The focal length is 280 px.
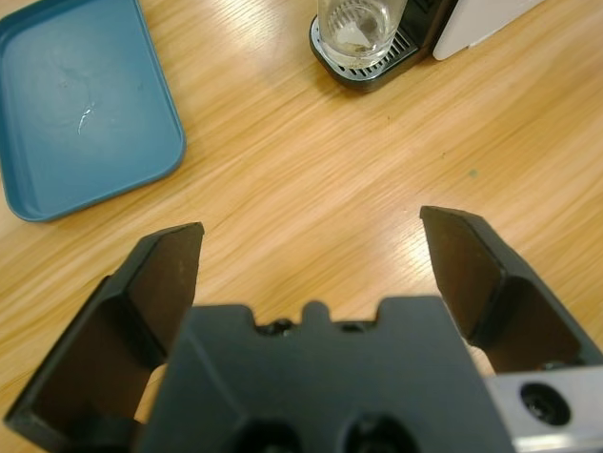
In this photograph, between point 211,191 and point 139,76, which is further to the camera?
point 139,76

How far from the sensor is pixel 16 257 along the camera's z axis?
0.256 m

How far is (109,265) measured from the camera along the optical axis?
25.2cm

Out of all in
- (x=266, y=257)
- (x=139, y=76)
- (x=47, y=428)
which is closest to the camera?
(x=47, y=428)

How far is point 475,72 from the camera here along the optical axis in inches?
11.00

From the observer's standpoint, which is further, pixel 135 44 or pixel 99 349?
pixel 135 44

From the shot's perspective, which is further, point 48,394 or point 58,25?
point 58,25

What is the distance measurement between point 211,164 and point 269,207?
6.8cm

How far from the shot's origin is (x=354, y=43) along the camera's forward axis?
0.767 feet

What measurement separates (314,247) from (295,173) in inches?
2.81

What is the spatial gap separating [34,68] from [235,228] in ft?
0.883

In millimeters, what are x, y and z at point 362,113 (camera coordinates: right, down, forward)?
(58, -106, 274)

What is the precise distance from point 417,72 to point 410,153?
0.275 feet

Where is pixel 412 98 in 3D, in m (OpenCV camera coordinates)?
(0.106, -0.122, 0.276)

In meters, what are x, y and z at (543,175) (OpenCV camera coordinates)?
(0.223, -0.047, 0.256)

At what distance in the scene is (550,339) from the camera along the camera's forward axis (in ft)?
0.202

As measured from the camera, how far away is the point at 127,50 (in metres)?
0.293

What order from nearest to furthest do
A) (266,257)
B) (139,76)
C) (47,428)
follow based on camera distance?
1. (47,428)
2. (266,257)
3. (139,76)

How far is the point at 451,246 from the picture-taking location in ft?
0.316

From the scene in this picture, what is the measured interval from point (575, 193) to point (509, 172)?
64 millimetres

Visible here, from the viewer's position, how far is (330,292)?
24.2 cm

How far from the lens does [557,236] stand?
245mm

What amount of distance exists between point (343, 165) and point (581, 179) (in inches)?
8.73
